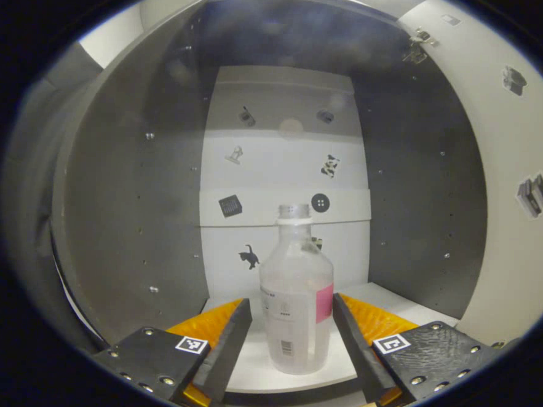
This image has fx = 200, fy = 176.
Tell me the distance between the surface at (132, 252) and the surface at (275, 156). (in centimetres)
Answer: About 33.5 cm.
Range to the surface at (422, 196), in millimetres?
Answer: Looks like 242 mm.
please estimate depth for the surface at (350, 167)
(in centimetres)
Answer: Depth: 40.5 cm.
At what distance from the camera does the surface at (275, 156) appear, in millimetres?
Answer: Looks like 398 mm.
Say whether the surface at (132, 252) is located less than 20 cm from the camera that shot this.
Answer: Yes
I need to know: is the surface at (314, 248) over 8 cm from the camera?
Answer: Yes
